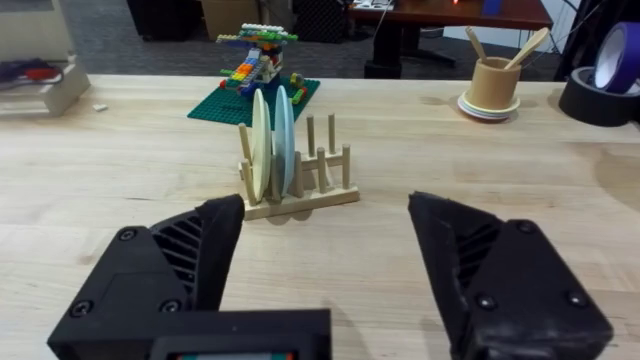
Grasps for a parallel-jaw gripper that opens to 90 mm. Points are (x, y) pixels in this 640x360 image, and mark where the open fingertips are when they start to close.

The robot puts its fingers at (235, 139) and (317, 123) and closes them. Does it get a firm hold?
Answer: Yes

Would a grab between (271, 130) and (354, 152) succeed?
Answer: No

